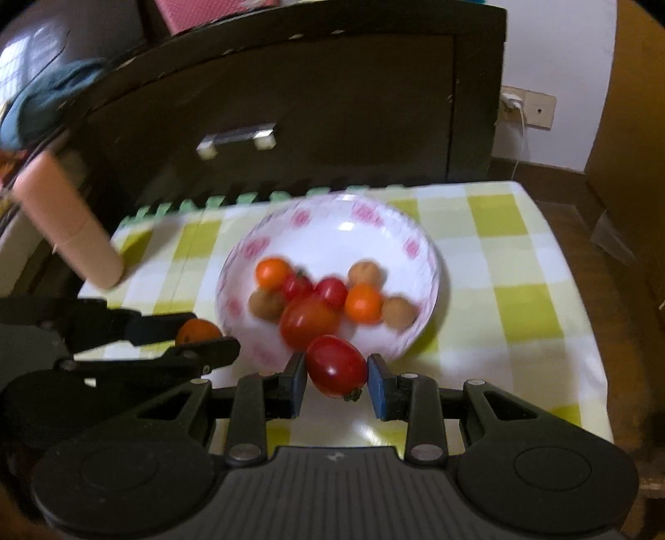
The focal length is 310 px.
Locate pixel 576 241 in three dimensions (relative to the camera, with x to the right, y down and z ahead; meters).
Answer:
(0.618, -0.119, 0.608)

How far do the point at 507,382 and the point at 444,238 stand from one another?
14.6 cm

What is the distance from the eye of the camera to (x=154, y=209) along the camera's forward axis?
395 mm

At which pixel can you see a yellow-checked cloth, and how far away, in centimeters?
(520, 291), 23.6 centimeters

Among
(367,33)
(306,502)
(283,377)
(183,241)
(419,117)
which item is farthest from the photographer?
(183,241)

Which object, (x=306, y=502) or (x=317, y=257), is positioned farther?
(x=317, y=257)

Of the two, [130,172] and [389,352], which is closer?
[389,352]

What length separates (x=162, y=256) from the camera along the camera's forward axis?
33.4cm

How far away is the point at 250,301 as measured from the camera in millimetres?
244

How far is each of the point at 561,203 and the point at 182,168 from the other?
92.1 centimetres

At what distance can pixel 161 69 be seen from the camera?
22.6cm

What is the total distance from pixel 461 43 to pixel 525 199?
0.178 metres

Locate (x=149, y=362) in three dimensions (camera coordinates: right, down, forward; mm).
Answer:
(-79, 32, 113)

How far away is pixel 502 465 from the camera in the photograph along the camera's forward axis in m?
0.048

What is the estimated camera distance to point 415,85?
23.6 centimetres

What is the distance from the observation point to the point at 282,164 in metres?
0.329

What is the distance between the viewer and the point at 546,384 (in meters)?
0.188

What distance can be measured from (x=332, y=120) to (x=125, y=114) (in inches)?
10.13
